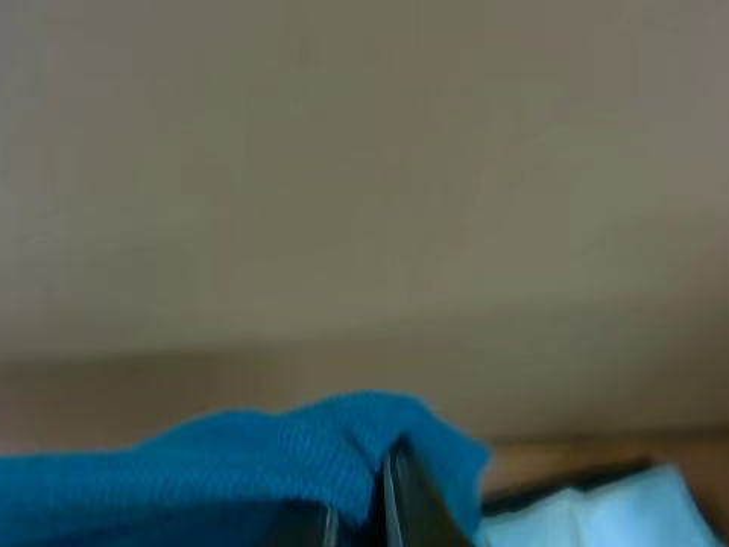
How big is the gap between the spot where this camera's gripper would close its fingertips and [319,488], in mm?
28

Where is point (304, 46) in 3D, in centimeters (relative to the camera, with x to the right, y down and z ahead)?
(-2.6, -10.0, 21.6)

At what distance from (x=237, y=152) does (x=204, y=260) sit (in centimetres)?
9.3

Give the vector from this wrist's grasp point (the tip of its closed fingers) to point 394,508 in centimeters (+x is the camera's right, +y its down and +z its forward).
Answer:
(0.3, -0.5, -3.2)

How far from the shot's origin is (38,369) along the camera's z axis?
422 mm

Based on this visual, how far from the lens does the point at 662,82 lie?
23.5 centimetres

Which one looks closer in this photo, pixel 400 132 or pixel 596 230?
pixel 400 132

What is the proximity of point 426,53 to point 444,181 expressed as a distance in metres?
0.08

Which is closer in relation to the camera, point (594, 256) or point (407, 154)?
point (407, 154)

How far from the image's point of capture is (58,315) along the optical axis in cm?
36.6

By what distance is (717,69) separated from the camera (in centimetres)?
23.0

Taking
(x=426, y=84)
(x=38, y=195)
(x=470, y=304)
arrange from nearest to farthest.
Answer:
1. (x=426, y=84)
2. (x=38, y=195)
3. (x=470, y=304)

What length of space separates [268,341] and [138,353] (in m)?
0.11

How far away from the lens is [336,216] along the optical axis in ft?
0.98

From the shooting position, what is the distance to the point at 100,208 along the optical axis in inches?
11.32

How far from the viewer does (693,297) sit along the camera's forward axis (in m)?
0.38

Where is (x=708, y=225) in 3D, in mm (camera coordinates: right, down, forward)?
(224, -31, 315)

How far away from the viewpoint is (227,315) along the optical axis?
37.2 centimetres

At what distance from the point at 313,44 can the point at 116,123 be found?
109mm

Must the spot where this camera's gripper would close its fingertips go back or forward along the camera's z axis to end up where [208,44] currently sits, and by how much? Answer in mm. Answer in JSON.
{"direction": "forward", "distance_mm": 120}

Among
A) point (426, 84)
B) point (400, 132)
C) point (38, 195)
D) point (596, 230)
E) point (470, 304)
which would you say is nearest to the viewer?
point (426, 84)

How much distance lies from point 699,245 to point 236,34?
318 millimetres

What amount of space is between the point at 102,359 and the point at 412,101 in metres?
0.34

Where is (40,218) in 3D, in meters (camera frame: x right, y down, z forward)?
(-0.192, -0.033, 0.292)

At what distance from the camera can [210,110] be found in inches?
9.43

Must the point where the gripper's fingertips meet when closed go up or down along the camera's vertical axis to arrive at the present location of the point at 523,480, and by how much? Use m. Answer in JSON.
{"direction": "down", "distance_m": 0.198}

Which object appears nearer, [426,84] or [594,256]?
[426,84]
